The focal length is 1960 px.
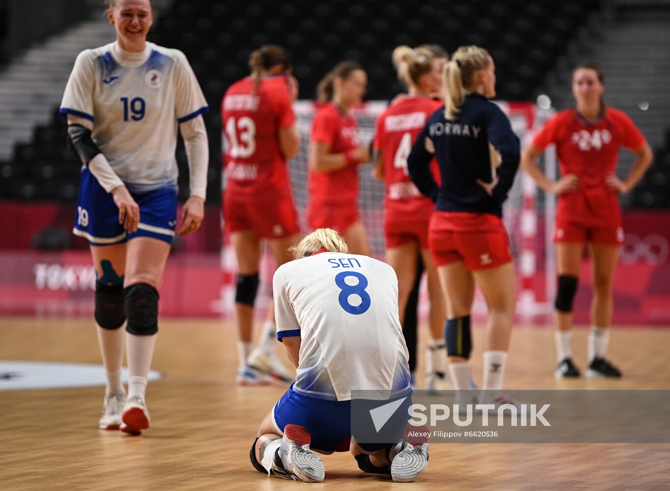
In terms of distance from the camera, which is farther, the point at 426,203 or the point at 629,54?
the point at 629,54

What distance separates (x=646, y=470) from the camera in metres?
7.31

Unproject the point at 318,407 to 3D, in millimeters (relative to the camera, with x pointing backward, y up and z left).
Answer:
(-6820, -564, 59)

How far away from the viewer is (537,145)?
14.1 metres

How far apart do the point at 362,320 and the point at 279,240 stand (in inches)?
244

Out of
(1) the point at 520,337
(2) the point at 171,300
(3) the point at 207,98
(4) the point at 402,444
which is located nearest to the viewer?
(4) the point at 402,444

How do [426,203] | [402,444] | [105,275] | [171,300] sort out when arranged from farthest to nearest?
[171,300] > [426,203] > [105,275] > [402,444]

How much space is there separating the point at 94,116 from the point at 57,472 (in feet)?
8.44

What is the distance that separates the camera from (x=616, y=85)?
3278 cm

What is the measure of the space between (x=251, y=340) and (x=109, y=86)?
4.15 m

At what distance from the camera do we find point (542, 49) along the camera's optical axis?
1287 inches

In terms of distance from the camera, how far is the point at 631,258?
80.2 feet

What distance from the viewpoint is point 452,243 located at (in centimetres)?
1002

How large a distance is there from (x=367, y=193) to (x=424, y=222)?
1135cm

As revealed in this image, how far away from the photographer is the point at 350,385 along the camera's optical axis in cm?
679

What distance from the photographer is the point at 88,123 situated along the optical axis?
29.6 feet

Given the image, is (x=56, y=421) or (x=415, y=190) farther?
(x=415, y=190)

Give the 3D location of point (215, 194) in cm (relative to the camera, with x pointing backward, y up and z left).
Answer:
(-2962, 77, 180)

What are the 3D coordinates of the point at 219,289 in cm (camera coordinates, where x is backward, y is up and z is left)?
(-2483, -56, 146)

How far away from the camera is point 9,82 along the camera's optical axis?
118 feet

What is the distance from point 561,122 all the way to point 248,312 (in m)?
2.73

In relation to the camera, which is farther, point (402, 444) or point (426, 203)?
point (426, 203)

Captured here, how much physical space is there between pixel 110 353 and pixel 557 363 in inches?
242
